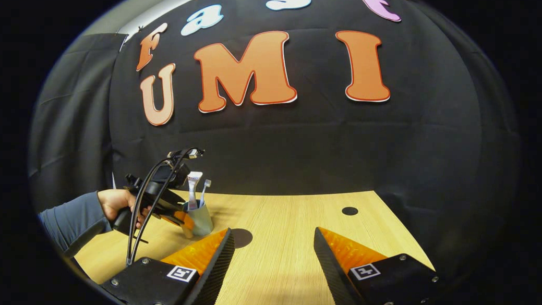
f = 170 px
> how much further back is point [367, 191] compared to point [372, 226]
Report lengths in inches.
7.9 inches.
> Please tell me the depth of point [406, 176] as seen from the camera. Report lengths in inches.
It's 19.3 inches away.
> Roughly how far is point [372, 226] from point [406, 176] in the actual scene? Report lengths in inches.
I get 12.1 inches.
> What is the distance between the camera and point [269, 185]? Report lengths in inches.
Roughly 24.9 inches.
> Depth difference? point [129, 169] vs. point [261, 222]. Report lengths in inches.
The gap is 10.0 inches.
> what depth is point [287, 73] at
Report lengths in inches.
Its depth is about 18.6 inches.
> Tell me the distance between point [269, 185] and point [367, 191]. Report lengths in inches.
It's about 15.4 inches.
